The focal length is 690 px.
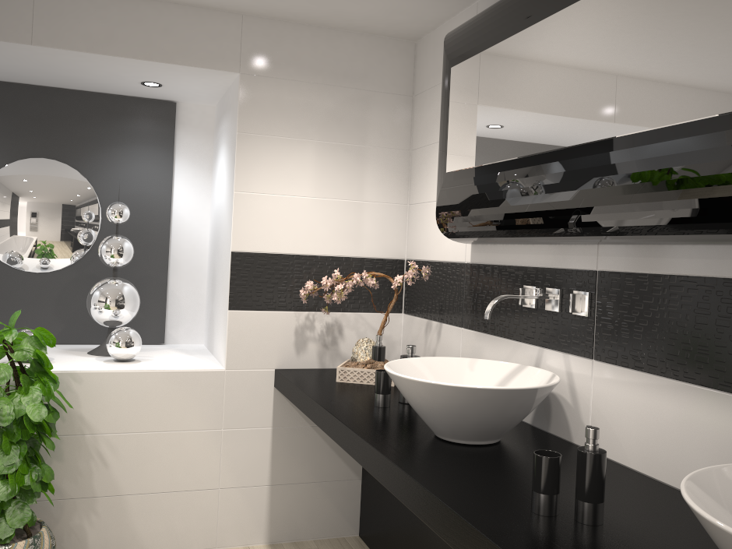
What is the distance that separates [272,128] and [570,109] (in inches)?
69.1

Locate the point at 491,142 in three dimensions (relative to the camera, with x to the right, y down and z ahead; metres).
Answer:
(0.41, -0.44, 2.26)

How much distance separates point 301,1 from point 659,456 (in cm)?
231

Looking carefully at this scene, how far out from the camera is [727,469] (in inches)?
50.6

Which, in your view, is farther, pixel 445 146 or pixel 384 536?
pixel 384 536

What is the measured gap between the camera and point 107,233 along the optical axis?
3.82m

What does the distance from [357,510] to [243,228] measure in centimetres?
153

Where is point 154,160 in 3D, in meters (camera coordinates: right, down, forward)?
(-1.20, -0.65, 3.89)

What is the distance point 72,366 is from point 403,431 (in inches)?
66.8

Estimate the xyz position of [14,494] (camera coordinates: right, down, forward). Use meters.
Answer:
(-1.32, 0.82, 2.61)

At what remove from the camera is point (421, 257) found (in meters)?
3.37

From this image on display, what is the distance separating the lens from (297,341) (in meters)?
3.38

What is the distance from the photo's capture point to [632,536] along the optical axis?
149 centimetres

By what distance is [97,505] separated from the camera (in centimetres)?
309

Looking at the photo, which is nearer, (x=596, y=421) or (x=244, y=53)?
(x=596, y=421)

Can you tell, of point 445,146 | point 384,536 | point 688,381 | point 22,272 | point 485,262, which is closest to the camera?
point 688,381

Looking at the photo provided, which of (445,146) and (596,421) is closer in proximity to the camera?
(596,421)

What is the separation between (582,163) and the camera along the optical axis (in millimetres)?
1828

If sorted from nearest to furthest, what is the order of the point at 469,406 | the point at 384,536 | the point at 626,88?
the point at 626,88
the point at 469,406
the point at 384,536

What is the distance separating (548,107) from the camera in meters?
1.97

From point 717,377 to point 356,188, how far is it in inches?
81.6

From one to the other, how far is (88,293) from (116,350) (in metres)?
0.69

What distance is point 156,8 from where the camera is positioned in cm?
308
